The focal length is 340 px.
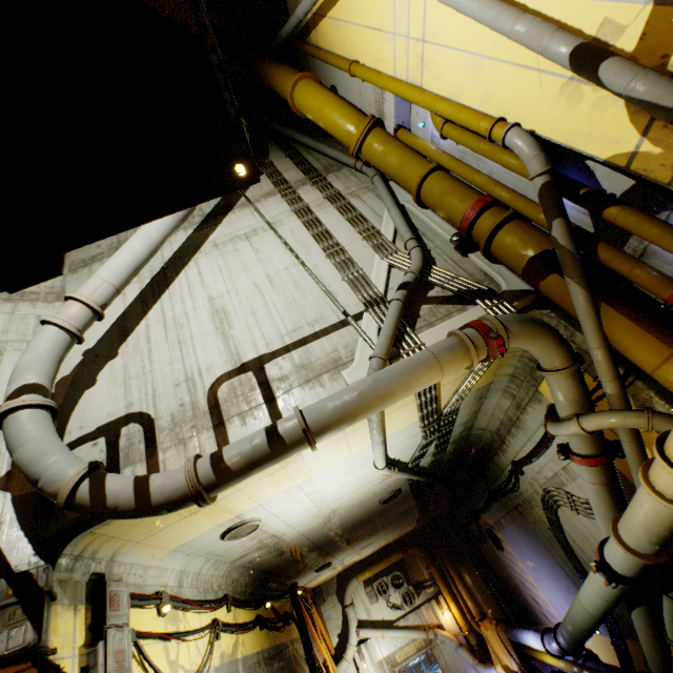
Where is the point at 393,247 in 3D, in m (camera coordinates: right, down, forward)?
(1.18, -1.83, 6.93)

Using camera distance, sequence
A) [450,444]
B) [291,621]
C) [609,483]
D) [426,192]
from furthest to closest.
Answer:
1. [291,621]
2. [450,444]
3. [426,192]
4. [609,483]

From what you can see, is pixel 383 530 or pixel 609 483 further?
pixel 383 530

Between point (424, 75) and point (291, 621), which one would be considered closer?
point (424, 75)

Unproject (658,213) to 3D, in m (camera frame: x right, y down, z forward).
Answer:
(3.90, -1.48, 4.07)

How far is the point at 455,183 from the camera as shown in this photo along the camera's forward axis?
21.8 feet

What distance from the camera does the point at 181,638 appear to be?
5.90 m

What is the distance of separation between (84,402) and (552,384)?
7761mm

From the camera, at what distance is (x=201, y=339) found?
6.32 m

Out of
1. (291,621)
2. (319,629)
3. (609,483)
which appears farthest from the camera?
(319,629)

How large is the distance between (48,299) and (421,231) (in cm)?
841

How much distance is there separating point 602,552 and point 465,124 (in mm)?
6939

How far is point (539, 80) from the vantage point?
167 inches

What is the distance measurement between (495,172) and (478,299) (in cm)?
237

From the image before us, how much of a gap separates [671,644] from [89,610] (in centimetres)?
870

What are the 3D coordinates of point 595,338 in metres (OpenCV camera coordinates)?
(3.57, 0.02, 4.64)

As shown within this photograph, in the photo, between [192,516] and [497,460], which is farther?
[497,460]

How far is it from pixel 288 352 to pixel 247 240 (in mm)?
3693

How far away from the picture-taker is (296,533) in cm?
928

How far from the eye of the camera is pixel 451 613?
17.0m

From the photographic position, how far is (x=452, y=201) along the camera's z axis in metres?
6.52

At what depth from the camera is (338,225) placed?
313 inches

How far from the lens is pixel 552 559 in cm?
934
